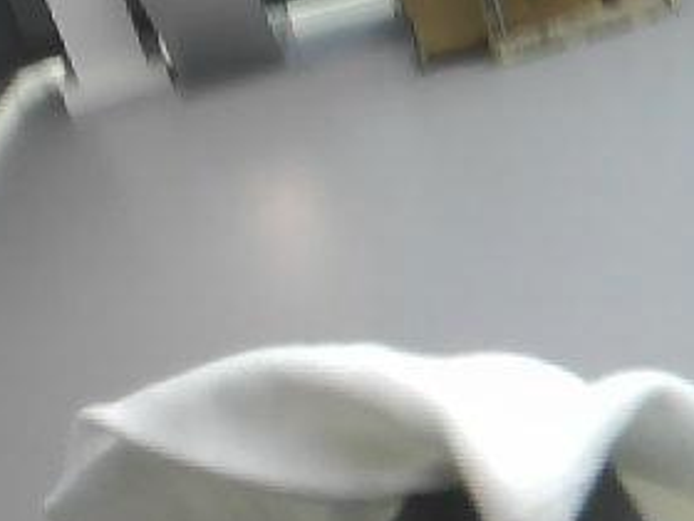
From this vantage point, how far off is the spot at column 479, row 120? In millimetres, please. 3599 mm
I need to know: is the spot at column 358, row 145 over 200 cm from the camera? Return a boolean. true
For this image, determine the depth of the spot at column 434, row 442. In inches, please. 4.5 in
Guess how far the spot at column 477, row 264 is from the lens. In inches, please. 108.0 in
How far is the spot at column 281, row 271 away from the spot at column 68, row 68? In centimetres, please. 261.6 cm
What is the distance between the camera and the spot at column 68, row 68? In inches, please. 208.5 in
